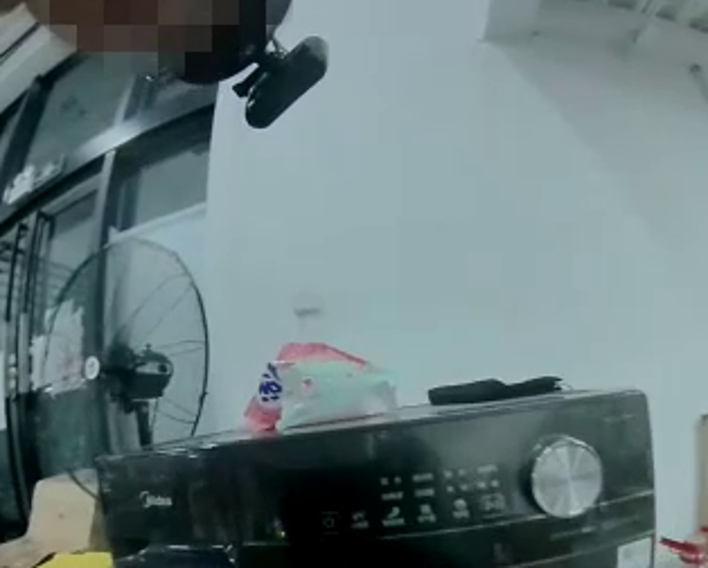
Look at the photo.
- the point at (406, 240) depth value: 121.5 centimetres
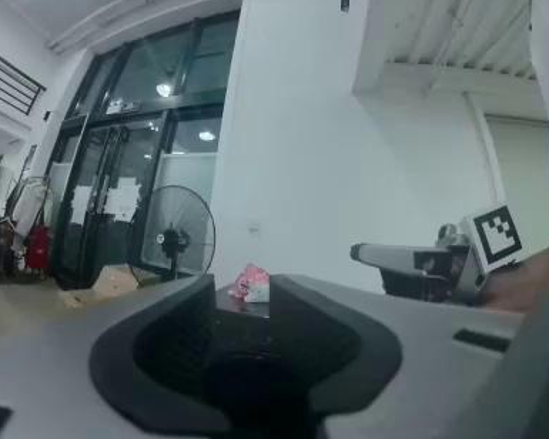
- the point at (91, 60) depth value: 289.5 centimetres
